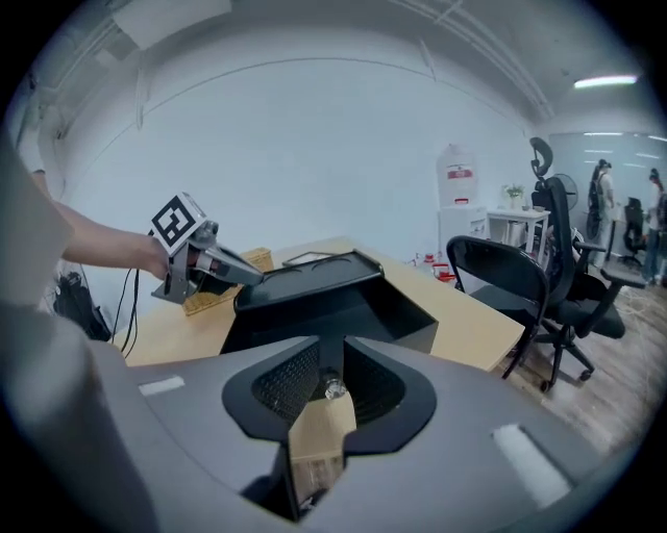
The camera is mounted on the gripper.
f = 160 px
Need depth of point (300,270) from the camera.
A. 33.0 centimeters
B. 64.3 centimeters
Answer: A
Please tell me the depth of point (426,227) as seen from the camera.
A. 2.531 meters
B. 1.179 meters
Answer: B
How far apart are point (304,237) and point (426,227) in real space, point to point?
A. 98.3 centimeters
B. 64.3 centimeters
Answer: A
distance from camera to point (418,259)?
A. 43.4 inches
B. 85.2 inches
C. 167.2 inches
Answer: A
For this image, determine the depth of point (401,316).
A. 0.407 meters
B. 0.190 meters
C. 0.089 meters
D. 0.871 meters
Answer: B
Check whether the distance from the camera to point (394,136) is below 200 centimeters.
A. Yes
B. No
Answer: A
